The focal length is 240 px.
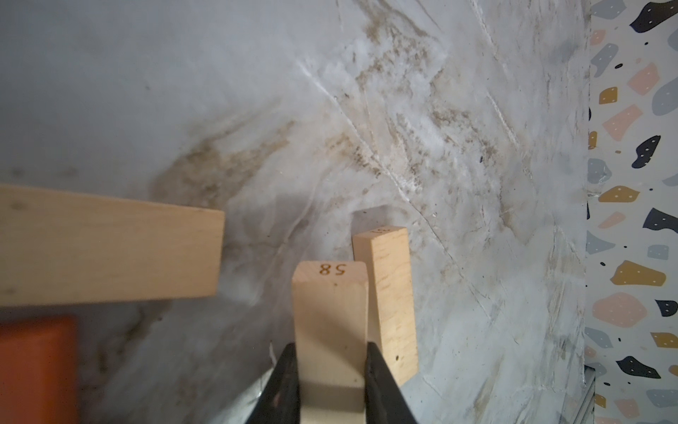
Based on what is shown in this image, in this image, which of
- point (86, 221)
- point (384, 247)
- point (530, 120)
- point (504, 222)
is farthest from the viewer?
point (530, 120)

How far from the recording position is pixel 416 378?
0.153 m

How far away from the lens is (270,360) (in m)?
0.098

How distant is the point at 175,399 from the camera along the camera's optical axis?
0.081 metres

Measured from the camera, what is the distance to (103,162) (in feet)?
0.227

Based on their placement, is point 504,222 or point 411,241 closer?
point 411,241

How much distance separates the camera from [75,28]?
0.065 metres

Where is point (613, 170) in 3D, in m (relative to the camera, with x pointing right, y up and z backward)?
(0.444, 0.078, -0.383)

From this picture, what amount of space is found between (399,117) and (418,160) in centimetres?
2.7

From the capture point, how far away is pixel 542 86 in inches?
9.56

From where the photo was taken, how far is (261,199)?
3.71 inches

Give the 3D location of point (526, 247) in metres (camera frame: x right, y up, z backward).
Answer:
(0.191, -0.023, -0.240)

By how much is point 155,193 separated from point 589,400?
715mm

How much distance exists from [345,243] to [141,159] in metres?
0.083

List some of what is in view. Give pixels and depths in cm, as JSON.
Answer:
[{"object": "tan plank", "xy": [331, 301], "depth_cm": 7.7}]

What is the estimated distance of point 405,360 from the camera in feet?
0.405

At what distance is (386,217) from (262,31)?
95 millimetres

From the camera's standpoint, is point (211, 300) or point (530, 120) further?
point (530, 120)
